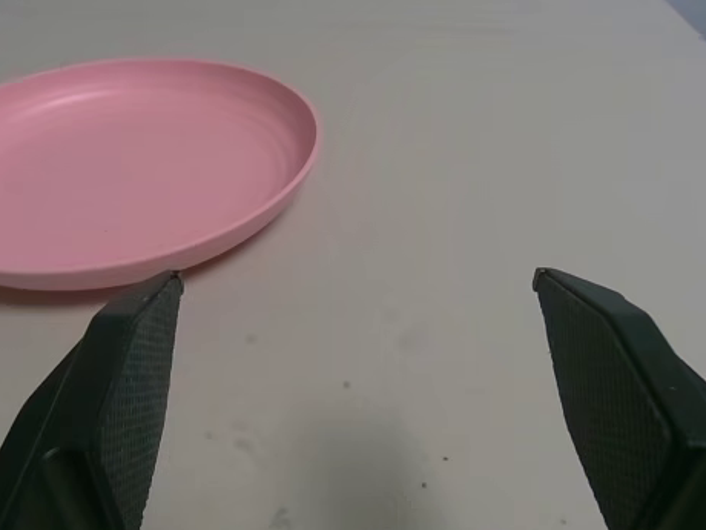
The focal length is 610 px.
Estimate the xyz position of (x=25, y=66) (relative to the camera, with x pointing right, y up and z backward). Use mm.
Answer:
(-209, 127, -367)

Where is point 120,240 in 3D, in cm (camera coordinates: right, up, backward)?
(-9.7, 1.0, -24.5)

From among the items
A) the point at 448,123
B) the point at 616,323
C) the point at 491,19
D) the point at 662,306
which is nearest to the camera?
the point at 616,323

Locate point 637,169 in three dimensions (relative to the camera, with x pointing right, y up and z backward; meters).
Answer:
(0.141, 0.047, -0.309)

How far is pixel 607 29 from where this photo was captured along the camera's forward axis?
444 millimetres

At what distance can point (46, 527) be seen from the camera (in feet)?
0.240

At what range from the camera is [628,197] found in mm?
292

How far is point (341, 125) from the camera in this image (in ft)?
1.080

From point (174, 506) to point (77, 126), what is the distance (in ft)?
0.736

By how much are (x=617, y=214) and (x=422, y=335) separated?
122 millimetres

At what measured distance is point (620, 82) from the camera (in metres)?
0.381

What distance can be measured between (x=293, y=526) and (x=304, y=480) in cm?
1.4

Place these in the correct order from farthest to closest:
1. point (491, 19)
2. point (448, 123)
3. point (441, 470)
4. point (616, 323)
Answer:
point (491, 19), point (448, 123), point (441, 470), point (616, 323)

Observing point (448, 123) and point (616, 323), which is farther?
point (448, 123)

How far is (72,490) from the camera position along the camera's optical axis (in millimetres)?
77

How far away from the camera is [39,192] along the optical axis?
0.873 feet

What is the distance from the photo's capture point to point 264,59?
0.389 metres

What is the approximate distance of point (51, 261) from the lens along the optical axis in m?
0.231

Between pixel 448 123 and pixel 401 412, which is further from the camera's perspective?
pixel 448 123

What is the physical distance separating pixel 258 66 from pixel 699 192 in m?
0.257

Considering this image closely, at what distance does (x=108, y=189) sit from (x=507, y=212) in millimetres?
183
